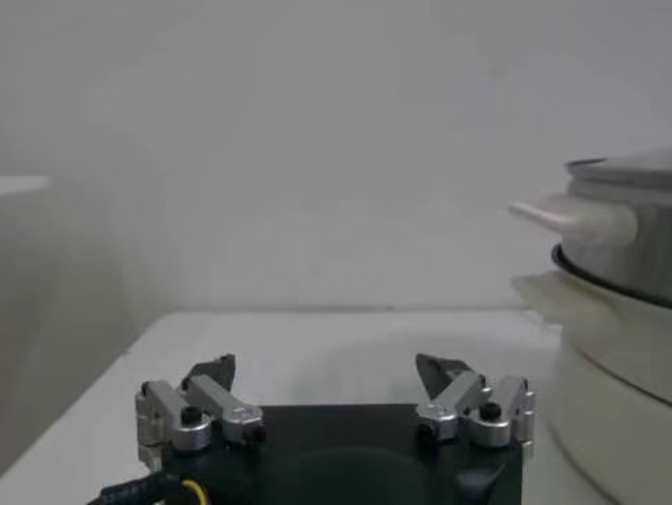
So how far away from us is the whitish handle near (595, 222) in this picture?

Estimated at 0.272 m.

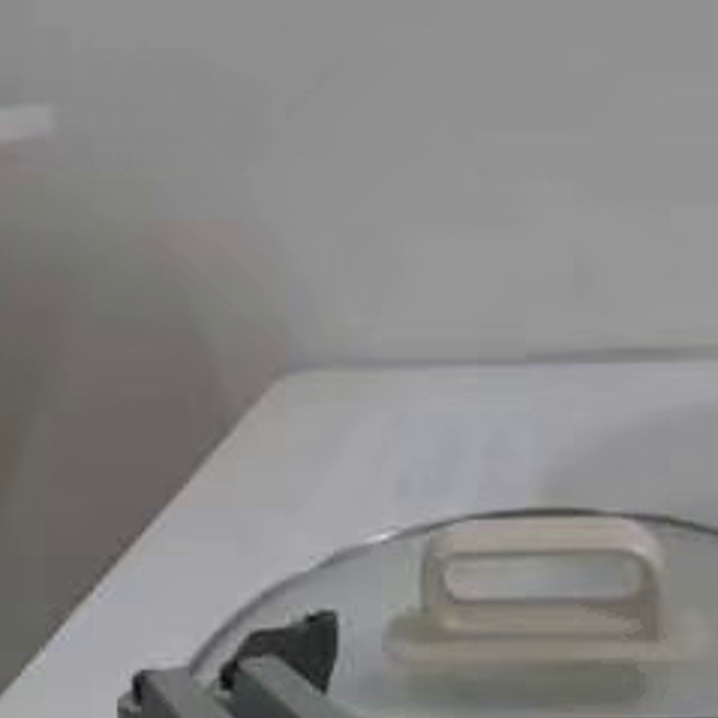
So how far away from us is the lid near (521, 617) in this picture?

Estimated at 0.370 m.

